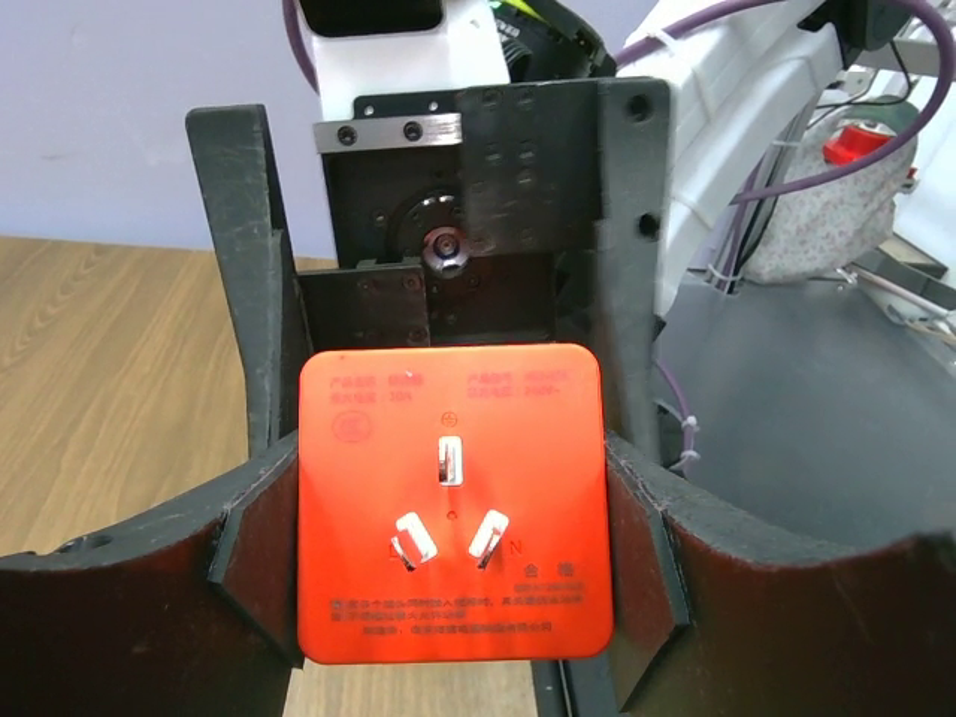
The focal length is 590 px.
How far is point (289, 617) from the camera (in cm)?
10.6
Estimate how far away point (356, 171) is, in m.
0.181
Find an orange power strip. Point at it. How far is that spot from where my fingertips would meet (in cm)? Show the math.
Where the fingertips would meet: pixel (459, 430), depth ≈ 14.9 cm
Orange power strip: pixel (453, 492), depth ≈ 11.5 cm
Forward = object depth − fingertip depth = 11.5 − 14.9 = -3.4 cm
Right of the fingertips ≈ 0.0 cm
Down from the fingertips ≈ 0.8 cm
Distance = √(forward² + right² + down²) = √((-3.4)² + 0.0² + 0.8²) = 3.5 cm
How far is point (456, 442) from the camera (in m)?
0.116
